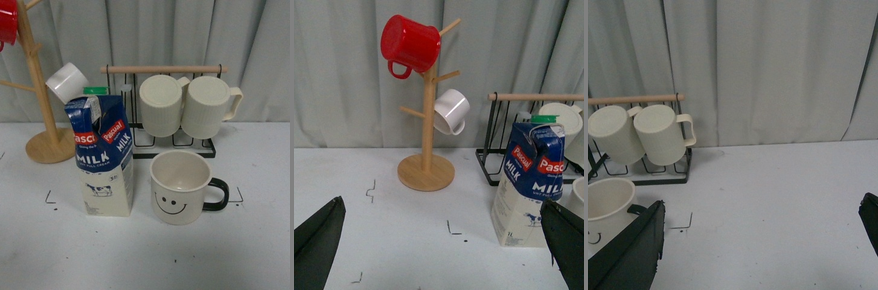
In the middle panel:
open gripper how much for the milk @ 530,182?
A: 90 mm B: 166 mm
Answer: A
